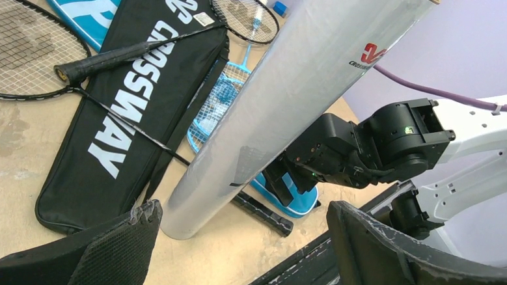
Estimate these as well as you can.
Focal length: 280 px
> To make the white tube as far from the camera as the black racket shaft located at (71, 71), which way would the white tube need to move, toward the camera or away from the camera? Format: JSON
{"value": "away from the camera"}
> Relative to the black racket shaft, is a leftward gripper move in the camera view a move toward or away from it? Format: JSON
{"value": "toward"}
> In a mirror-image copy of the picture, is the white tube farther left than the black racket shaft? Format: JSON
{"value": "yes"}
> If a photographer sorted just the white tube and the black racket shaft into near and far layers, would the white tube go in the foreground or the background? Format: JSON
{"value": "the foreground"}
